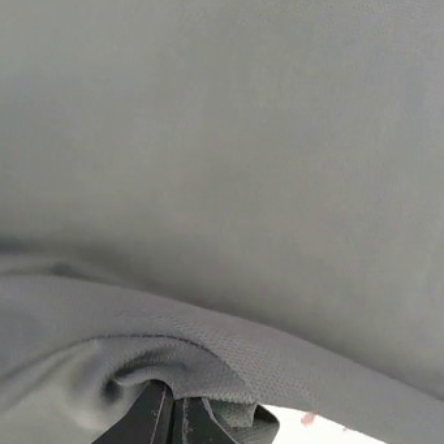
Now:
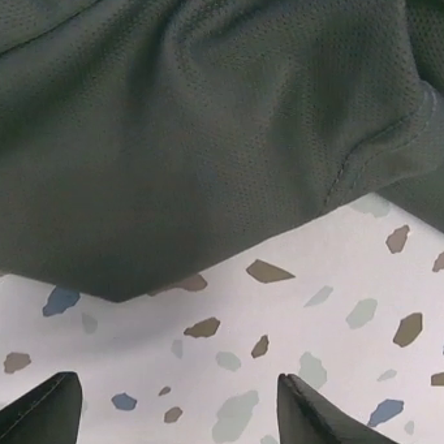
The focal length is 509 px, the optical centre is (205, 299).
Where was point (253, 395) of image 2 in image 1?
out of view
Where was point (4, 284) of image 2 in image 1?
out of view
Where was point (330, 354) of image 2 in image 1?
out of view
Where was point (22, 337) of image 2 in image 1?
out of view
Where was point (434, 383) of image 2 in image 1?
out of view
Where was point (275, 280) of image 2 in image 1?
out of view
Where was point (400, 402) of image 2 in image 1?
out of view
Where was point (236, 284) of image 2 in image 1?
out of view
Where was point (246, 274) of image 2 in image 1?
out of view
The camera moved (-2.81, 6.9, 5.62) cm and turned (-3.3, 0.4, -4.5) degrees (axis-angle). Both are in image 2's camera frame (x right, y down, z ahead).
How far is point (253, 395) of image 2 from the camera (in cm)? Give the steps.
Match in image 1: out of view, so can't triangulate
Depth ≈ 20.5 cm
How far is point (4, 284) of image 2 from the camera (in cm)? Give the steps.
Match in image 1: out of view, so can't triangulate
Depth ≈ 16.3 cm
